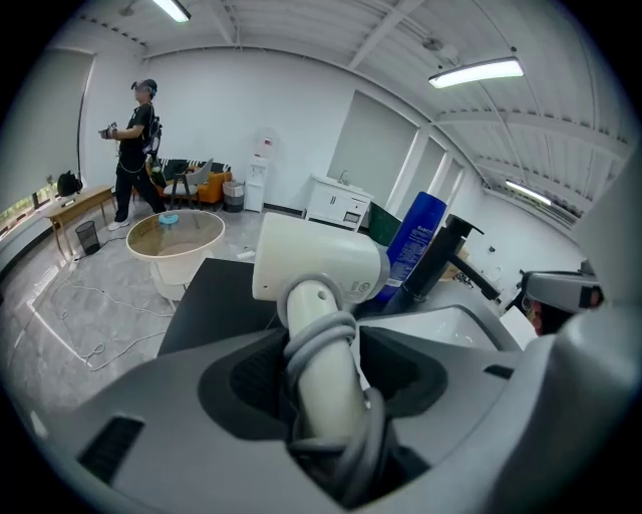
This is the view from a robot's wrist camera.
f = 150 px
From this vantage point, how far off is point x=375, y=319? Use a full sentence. Along the camera's viewing axis, point x=375, y=319 is 210 mm out.
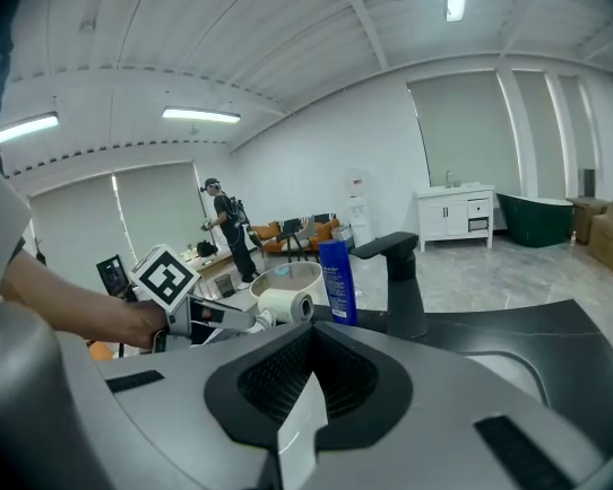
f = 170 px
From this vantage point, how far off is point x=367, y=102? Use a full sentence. Along the camera's viewing axis, point x=367, y=102 is 2036 mm out.
